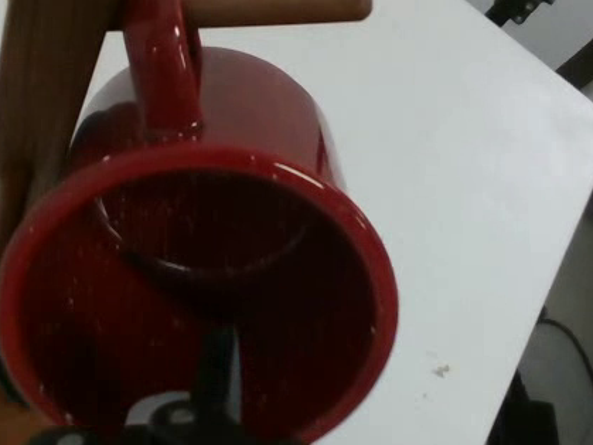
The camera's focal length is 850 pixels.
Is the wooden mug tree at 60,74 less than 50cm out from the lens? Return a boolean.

true

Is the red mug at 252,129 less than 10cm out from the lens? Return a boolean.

false

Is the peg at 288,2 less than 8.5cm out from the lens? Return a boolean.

false

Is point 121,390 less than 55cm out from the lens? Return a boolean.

true

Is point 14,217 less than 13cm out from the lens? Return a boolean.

false

